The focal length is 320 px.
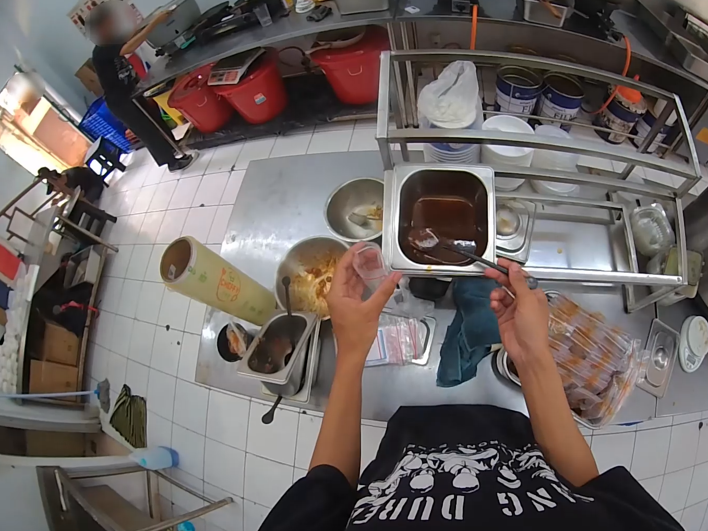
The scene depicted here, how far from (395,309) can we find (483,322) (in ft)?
0.616

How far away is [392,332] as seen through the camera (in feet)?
2.153

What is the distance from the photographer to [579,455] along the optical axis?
293 mm

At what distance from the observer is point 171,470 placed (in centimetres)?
151.0

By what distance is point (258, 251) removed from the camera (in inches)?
33.58

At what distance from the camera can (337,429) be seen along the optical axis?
394mm

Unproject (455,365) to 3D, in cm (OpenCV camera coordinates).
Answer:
(20.2, 20.0, 60.0)

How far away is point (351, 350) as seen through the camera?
403 mm

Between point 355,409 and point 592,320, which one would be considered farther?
point 592,320

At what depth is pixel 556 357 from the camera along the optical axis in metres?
0.501

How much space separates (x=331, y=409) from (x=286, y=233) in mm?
552

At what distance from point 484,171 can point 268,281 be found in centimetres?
56.7

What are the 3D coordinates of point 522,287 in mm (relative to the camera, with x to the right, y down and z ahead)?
(222, 27, 381)

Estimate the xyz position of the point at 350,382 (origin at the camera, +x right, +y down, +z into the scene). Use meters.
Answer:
(-0.006, 0.154, 0.403)

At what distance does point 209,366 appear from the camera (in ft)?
2.525

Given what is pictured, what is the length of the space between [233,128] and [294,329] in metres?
2.134

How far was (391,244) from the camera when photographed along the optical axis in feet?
1.616

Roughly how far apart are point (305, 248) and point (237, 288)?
201mm

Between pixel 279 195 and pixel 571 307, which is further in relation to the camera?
pixel 279 195

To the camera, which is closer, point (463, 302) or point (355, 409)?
point (355, 409)

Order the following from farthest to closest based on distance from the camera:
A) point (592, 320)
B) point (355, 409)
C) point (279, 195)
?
point (279, 195), point (592, 320), point (355, 409)

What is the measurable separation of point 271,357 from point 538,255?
647mm

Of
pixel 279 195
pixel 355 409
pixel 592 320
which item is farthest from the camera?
pixel 279 195
